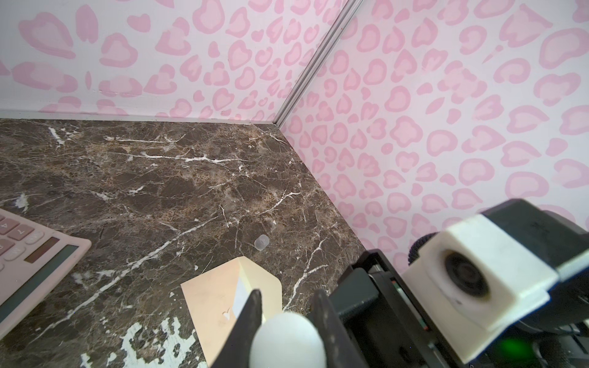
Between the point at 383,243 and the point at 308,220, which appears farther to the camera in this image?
the point at 383,243

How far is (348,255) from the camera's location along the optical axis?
24.75 inches

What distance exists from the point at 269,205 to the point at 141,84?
393mm

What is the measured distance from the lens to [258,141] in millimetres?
705

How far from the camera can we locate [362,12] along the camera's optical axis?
63.9cm

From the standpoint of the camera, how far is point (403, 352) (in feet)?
0.42

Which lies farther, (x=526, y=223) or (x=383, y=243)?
(x=383, y=243)

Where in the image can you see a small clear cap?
[262, 243]

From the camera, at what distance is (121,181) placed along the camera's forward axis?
1.249ft

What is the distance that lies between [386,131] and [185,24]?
0.60 metres

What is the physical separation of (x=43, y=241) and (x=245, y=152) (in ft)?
1.44

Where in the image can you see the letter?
(242, 295)

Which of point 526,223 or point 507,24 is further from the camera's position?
point 507,24

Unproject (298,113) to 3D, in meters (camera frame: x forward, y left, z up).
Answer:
(0.845, -0.046, 0.270)

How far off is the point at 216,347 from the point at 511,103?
790 mm

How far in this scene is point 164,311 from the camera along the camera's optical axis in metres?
0.31

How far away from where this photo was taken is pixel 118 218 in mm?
343

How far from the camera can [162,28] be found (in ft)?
1.34

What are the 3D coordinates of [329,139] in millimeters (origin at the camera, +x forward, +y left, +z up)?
(784, -161, 158)
